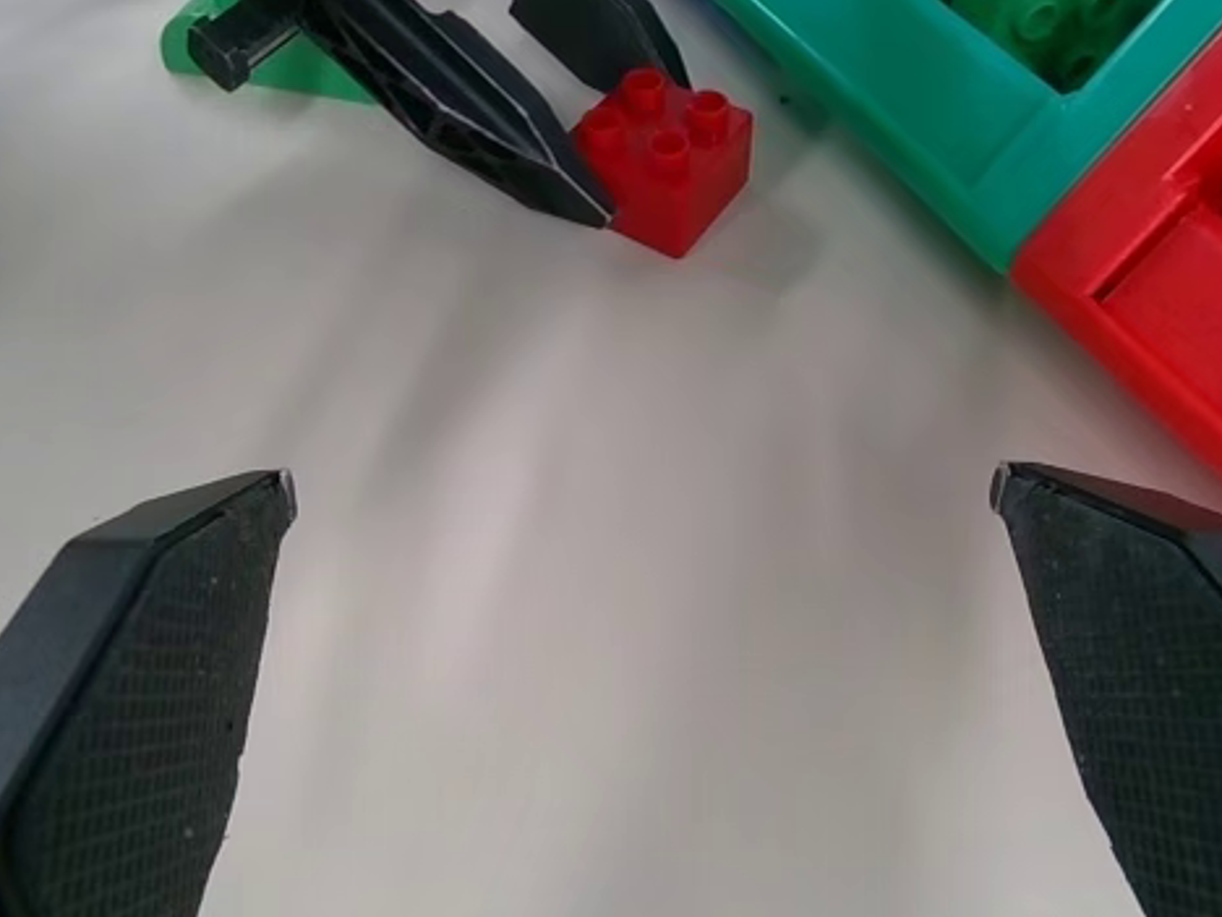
> With the gripper opened to 0.06 m, will the block at pixel (669, 150) fit between the fingers? Write 1 for yes and 0 for no.
1
